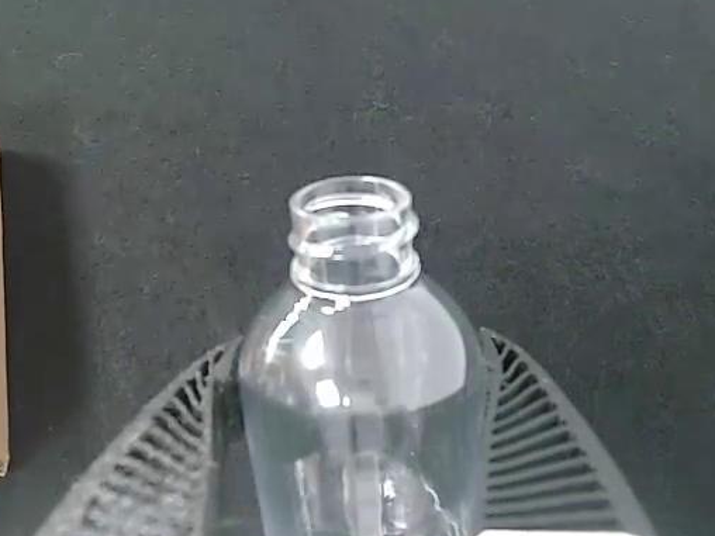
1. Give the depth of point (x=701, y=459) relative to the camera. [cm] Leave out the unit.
21.2
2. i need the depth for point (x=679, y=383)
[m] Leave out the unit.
0.224
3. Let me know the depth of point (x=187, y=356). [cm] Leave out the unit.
24.5
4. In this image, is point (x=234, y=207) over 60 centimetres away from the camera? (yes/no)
No
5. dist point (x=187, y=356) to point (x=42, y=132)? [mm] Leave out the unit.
143
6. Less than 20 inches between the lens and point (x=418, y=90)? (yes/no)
Yes
